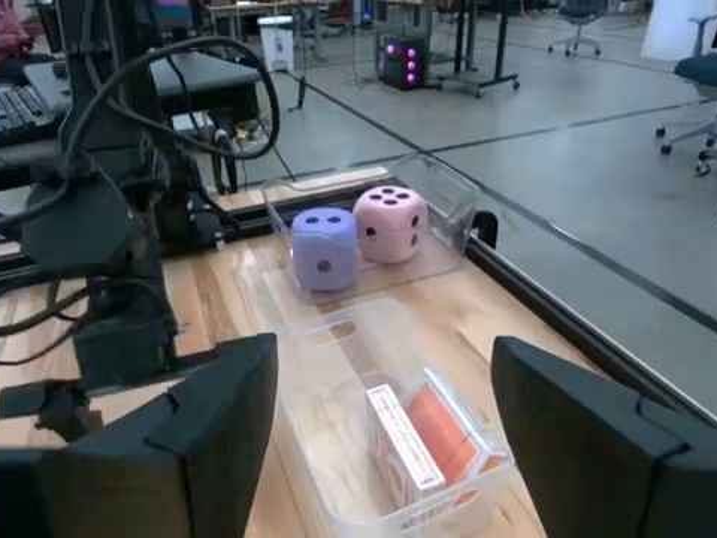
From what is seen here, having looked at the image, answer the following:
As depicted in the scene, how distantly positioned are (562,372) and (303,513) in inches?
13.29

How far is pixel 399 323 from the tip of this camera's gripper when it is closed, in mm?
454

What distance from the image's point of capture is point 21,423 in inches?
17.40

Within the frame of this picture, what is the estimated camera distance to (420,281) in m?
0.634

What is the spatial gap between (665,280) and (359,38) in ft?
17.422

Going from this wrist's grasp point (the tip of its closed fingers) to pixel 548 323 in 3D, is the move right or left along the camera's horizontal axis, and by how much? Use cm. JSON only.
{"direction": "right", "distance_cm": 20.7}

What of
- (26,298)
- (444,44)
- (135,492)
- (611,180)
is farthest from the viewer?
(444,44)

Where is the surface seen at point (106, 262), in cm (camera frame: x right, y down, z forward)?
(-15.4, -0.4, 29.0)

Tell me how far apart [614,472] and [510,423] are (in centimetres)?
3.1

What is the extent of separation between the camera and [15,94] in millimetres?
1179

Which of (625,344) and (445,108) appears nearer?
(625,344)

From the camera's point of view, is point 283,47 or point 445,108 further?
point 283,47

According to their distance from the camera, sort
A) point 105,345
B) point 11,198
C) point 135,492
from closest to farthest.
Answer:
point 135,492, point 105,345, point 11,198

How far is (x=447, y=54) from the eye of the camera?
5437 millimetres

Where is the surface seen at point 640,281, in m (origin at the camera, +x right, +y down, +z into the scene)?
(1.248, 0.056, 2.189)

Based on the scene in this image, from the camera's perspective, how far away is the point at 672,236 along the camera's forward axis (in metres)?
2.526

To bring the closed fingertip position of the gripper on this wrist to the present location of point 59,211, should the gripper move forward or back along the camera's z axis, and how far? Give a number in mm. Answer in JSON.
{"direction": "forward", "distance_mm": 179}

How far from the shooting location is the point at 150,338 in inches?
12.12

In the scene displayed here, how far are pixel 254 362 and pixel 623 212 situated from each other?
3.087 metres

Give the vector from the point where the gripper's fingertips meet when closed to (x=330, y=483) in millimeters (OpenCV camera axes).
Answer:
(-29, 154, 279)

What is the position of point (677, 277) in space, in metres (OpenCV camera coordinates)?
(1.428, 0.037, 2.214)

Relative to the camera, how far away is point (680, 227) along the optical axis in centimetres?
260.0

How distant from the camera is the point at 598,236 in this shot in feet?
8.332

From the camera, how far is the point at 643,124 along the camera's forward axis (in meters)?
4.050

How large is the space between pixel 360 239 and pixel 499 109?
14.068ft

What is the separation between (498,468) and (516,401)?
25.3 centimetres

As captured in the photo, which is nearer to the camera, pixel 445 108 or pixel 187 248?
pixel 187 248
